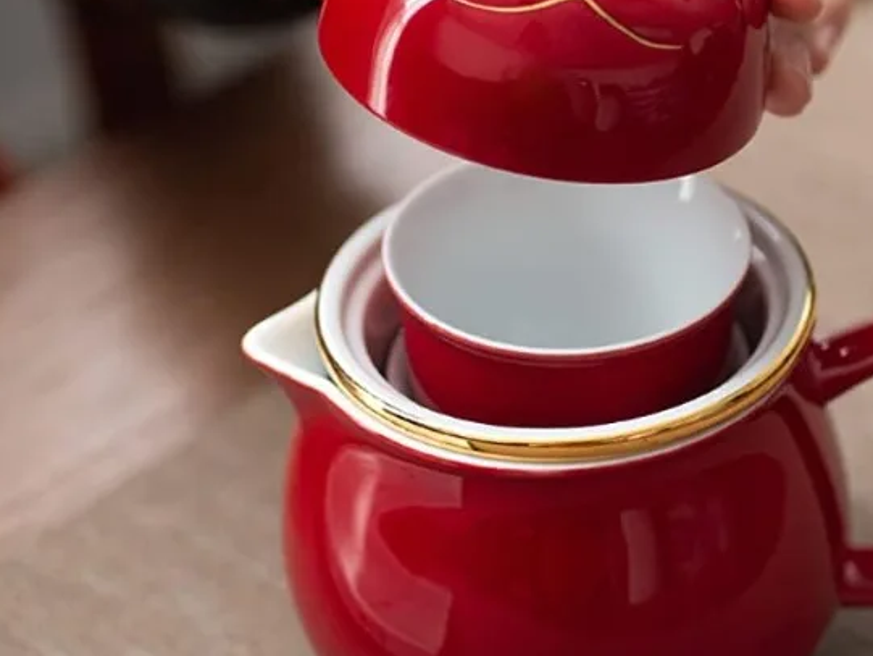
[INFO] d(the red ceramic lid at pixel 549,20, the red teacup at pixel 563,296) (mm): 102
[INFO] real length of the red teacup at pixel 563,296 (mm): 61
